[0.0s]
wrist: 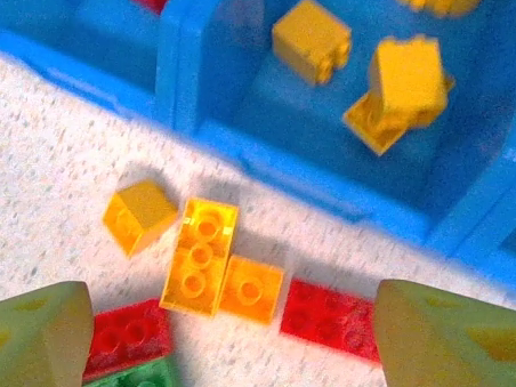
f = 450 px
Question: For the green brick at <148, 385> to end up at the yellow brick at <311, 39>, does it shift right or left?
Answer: right

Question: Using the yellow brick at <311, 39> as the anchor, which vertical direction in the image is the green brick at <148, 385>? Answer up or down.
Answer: down

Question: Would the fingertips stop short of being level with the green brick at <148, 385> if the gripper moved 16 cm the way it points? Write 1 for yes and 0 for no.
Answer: 0

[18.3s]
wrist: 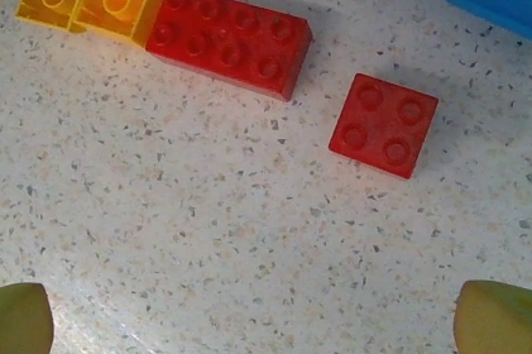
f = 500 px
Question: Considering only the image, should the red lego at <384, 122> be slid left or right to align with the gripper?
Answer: left

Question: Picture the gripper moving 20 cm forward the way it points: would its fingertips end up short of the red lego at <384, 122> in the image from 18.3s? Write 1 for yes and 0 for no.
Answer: 0

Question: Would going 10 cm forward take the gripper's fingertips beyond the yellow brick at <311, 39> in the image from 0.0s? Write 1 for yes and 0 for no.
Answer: 0

